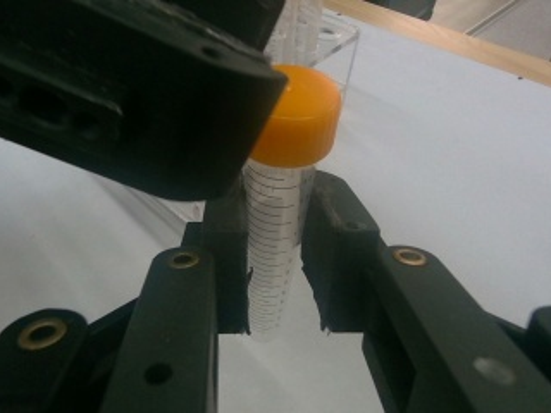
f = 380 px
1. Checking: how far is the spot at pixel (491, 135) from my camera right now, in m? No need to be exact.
I'd estimate 0.30 m.
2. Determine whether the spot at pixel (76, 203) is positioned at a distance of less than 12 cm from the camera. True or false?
false
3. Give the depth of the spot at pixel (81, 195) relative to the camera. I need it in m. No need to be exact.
Somewhere near 0.24 m.
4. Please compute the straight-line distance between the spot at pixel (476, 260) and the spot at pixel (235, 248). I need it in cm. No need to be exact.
Roughly 19 cm in a straight line.
